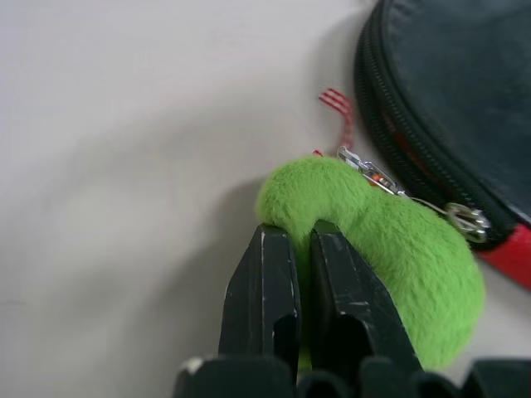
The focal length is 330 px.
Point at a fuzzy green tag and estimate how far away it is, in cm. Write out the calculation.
Location: (390, 249)
Endpoints: (263, 184), (477, 318)
Size in pixels = sqrt((477 - 263)^2 + (318 - 184)^2) = 252 px
Physical size ≈ 6.9 cm
Depth = focal length * physical size / size in pixels = 330 * 6.9 / 252 = 9.0 cm
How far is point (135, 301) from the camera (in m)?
0.098
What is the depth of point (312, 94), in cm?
14.8
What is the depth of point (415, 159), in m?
0.114
